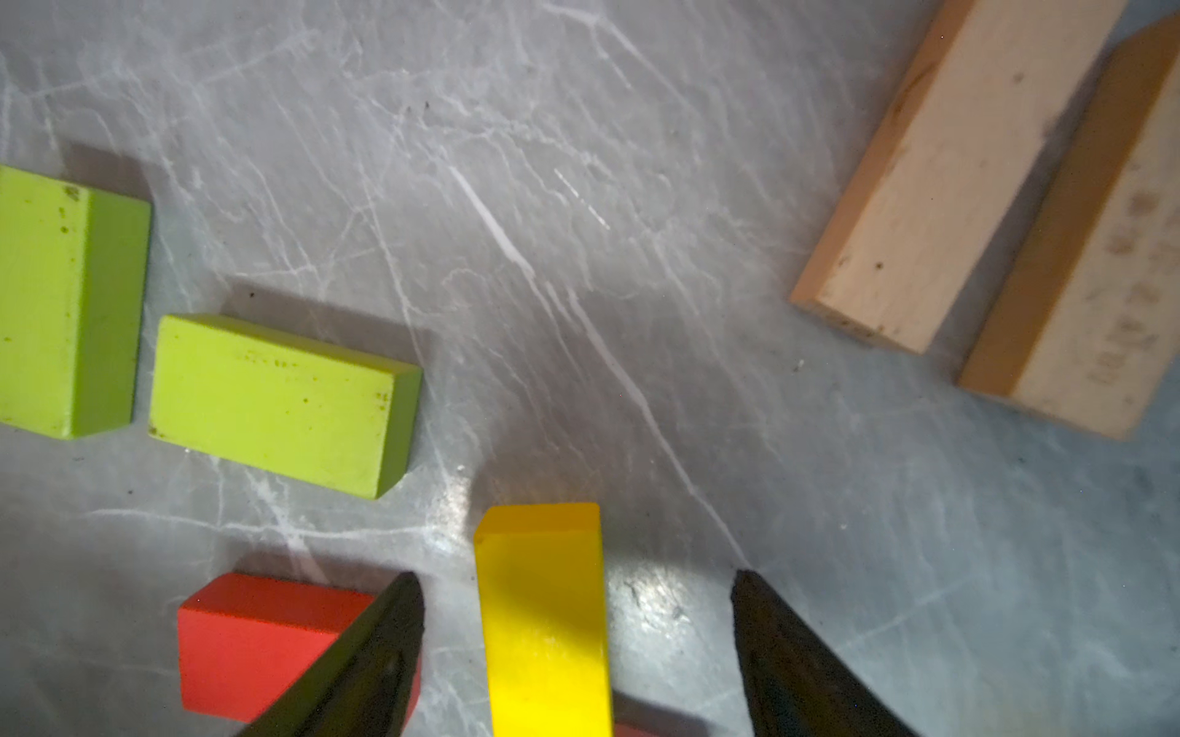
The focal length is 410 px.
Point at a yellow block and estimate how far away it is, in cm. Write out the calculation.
Position in the image: (538, 546)
Opposite edges: (483, 625), (605, 618)
Apparent size = √((605 - 483)² + (625 - 618)²) = 122 px
Real size ≈ 3.0 cm
Distance from the camera = focal length × real size / apparent size = 410 × 3.0 / 122 = 10.1 cm
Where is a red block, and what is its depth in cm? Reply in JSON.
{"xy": [255, 627], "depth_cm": 10.8}
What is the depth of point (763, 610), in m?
0.08
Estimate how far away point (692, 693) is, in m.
0.11
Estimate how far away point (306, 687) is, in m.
0.06
